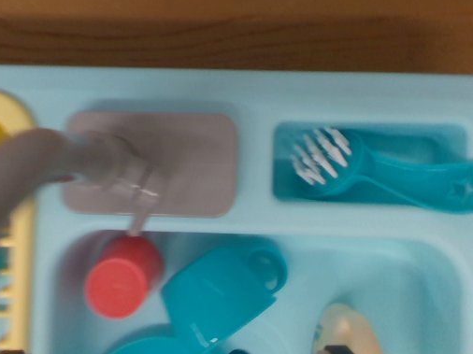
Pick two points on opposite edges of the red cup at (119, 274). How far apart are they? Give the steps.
Real size: about 3.1 cm
Edges: (99, 258), (147, 296)
Apparent size = sqrt((147 - 99)^2 + (296 - 258)^2) = 61 px
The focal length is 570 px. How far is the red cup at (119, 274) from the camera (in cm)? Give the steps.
Distance = focal length * real size / apparent size = 570 * 3.1 / 61 = 29.0 cm
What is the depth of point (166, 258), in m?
0.341
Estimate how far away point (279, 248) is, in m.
0.339
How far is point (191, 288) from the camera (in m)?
0.299
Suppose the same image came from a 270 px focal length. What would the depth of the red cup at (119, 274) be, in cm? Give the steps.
Distance = focal length * real size / apparent size = 270 * 3.1 / 61 = 13.7 cm
